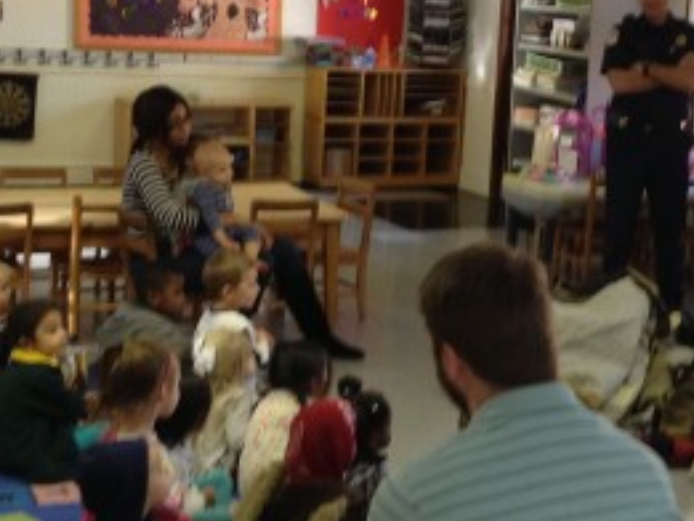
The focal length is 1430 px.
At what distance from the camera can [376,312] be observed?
6.98 m

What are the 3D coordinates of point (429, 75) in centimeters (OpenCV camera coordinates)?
(65, -145, 1113)

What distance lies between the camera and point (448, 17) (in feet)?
36.3

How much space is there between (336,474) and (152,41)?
7020mm

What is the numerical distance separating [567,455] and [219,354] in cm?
290

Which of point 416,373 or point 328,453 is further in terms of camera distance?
point 416,373

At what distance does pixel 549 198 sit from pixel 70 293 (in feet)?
8.86

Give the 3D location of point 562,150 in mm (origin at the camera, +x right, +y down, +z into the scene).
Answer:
(1250, -640, 8215)

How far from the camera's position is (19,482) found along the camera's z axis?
4.54 metres

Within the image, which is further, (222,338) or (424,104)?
(424,104)

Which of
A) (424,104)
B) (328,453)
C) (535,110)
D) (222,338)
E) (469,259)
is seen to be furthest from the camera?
(424,104)

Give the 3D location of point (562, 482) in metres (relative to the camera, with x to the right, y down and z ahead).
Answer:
(0.27, 0.28, 1.81)

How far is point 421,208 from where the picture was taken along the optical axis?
10.2 meters

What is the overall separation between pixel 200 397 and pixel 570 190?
3.52 metres

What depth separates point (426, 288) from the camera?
1966 millimetres

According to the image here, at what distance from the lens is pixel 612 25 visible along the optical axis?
864 centimetres

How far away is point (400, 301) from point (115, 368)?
3.53 metres

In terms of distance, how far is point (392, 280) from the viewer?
25.3 feet

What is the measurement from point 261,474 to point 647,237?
477cm

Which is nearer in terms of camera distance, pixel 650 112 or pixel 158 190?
pixel 158 190

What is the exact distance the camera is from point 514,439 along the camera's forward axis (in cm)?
182

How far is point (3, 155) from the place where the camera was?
10277mm

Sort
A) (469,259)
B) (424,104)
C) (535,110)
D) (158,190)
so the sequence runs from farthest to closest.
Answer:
(424,104) → (535,110) → (158,190) → (469,259)
